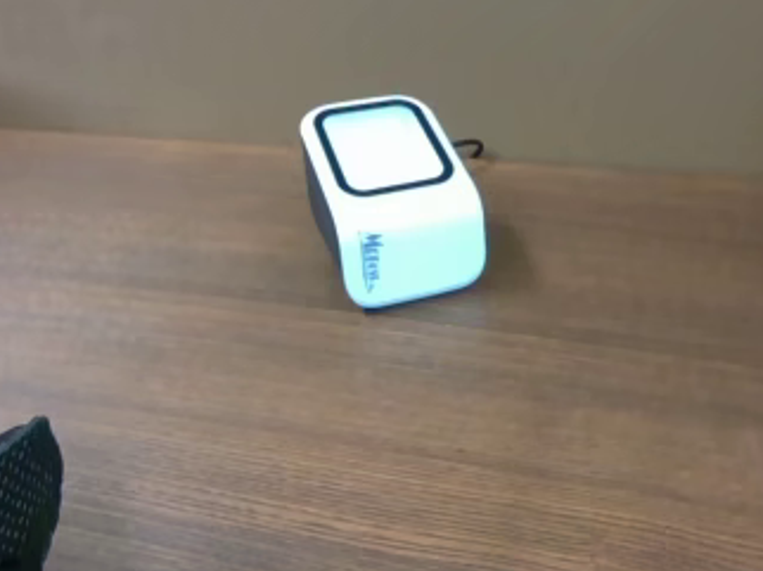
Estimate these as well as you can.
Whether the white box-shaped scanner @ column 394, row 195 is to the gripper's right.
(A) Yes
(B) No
(B)
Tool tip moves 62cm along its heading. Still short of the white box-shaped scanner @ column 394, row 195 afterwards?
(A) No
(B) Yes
(A)
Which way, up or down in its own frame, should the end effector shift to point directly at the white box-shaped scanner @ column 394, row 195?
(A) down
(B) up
(A)
